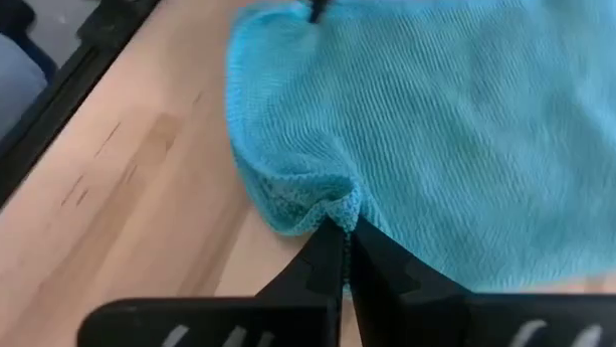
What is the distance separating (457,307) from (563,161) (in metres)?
0.129

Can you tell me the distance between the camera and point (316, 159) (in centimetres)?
13.1

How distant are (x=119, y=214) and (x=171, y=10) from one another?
118 mm

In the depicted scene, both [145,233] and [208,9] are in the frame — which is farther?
[208,9]

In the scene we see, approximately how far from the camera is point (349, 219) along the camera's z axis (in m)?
0.100

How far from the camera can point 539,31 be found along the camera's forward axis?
156mm

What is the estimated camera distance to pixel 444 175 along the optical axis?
0.421 feet

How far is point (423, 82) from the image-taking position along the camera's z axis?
0.477 feet

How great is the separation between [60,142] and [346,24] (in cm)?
14.4

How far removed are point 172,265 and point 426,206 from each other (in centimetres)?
9.8

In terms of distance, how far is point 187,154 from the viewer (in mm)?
142

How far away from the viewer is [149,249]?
0.124m

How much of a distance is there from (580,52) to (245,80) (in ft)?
0.523

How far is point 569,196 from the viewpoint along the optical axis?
0.409ft

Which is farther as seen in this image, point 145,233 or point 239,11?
point 239,11

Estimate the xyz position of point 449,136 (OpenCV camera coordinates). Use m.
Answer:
(0.059, -0.016, 0.134)

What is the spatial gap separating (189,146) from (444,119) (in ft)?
0.365

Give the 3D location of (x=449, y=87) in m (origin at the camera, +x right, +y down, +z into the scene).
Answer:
(0.064, -0.039, 0.145)

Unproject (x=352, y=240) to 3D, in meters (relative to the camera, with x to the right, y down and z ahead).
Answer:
(0.012, 0.018, 0.087)

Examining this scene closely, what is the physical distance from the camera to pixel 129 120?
0.150 metres
